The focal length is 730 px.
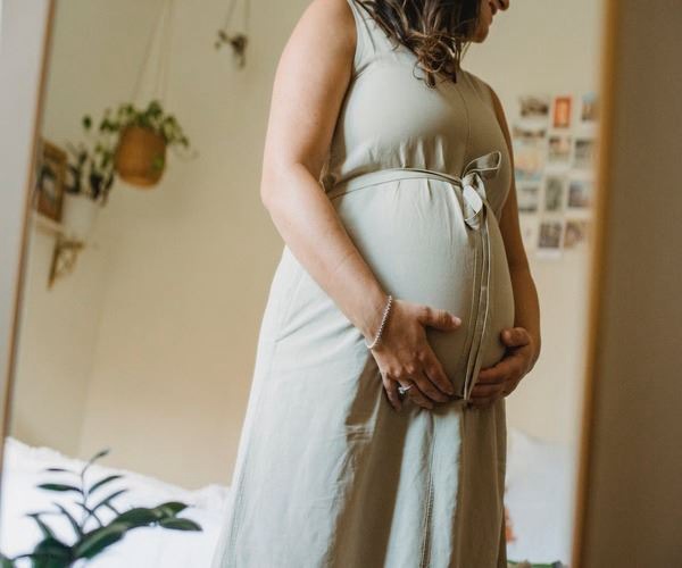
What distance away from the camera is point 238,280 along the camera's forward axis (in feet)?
4.49

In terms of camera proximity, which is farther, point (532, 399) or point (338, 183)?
point (532, 399)

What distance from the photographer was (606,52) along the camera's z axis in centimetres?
65

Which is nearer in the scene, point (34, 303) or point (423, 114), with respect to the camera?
point (423, 114)

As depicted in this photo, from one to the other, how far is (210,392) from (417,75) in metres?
0.77

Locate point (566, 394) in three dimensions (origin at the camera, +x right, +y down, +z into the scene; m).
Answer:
(0.32, 0.16, 1.04)

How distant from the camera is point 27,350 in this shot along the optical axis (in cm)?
106

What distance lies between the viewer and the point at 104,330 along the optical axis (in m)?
1.39

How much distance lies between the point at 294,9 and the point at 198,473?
0.80 m

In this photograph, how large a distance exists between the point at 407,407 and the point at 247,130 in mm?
865

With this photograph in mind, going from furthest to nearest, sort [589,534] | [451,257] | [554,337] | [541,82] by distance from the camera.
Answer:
1. [541,82]
2. [554,337]
3. [451,257]
4. [589,534]

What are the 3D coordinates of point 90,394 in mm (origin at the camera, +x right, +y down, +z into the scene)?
(-446, 197, 1291)

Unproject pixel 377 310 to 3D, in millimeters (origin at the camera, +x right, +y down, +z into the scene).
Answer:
(33, 24, 655)

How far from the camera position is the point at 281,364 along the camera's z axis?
0.70m

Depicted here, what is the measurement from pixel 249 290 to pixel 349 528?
741mm

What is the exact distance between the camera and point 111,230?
148 cm

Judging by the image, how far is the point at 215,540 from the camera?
3.13 ft

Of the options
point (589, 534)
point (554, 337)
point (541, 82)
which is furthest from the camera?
point (541, 82)

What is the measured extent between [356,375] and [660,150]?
0.35 meters

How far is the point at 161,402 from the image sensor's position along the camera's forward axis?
53.3 inches

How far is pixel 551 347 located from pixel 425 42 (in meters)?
0.47

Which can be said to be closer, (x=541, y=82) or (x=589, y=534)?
(x=589, y=534)

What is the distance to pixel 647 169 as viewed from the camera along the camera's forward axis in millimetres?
655
